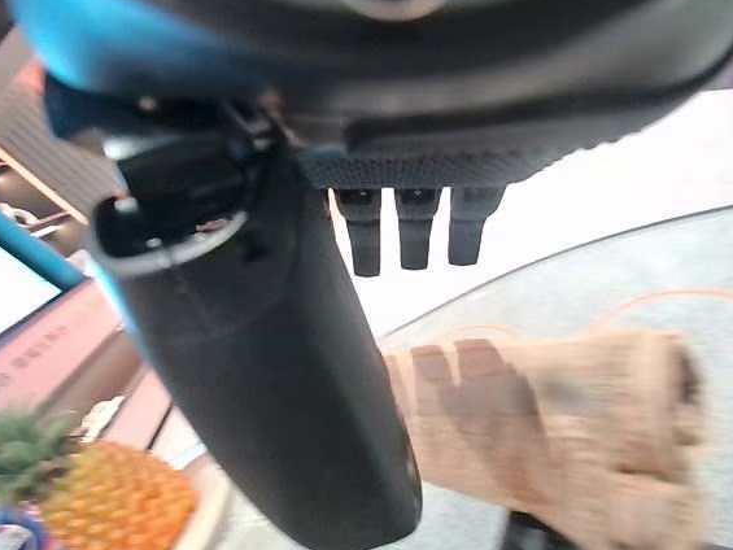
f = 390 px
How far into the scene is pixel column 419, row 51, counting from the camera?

Approximately 4.4 cm.

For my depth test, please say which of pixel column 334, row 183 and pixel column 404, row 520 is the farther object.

Pixel column 404, row 520.

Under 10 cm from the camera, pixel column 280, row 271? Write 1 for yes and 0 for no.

1

